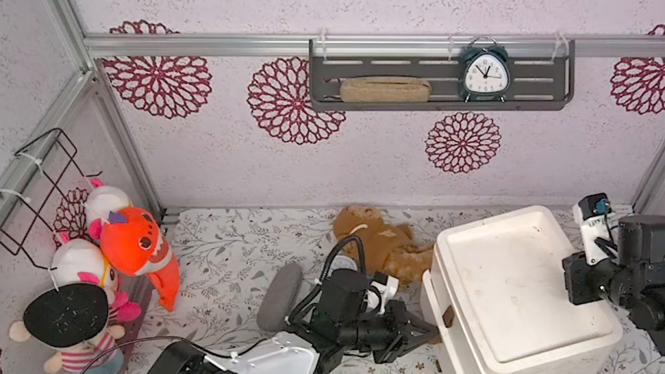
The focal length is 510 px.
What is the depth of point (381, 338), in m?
0.787
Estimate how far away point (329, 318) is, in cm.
72.9
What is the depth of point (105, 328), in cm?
84.0
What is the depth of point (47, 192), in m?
0.814
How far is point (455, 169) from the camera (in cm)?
120.9
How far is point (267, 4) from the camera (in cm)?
90.4
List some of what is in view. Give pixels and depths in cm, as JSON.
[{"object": "orange fish plush", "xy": [133, 239], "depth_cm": 90.9}, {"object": "pink white plush doll", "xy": [87, 261], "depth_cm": 87.0}, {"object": "tan pouch on shelf", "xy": [351, 90], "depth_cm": 90.4}, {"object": "grey pencil case", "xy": [279, 300], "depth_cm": 104.2}, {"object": "black haired doll plush", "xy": [74, 318], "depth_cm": 78.3}, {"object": "green alarm clock on shelf", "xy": [485, 70], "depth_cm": 91.8}]
